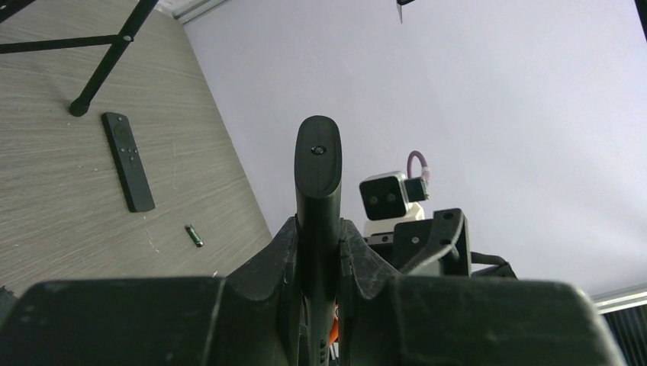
| length estimate for the slim matte-black remote control | 150 mm. |
| the slim matte-black remote control breadth | 34 mm. |
| farther from camera (the dark green battery vs the slim matte-black remote control) | The dark green battery. |
